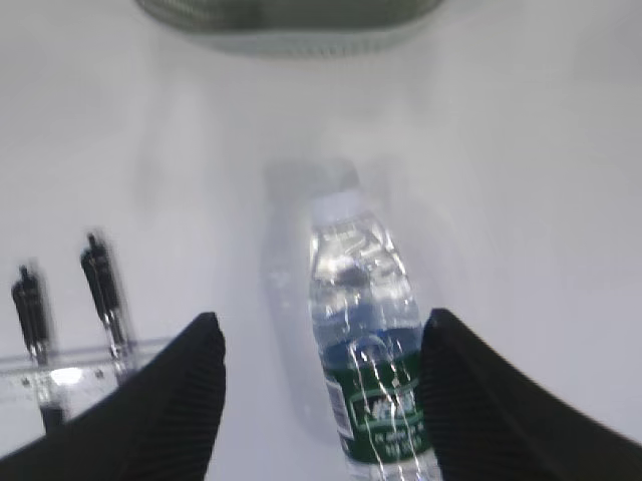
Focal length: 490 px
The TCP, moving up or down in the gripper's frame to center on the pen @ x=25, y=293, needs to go 9.8 cm down.
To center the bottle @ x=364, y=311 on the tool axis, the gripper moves 2.8 cm right and 8.4 cm down.
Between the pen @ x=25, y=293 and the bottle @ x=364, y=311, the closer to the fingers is the bottle.
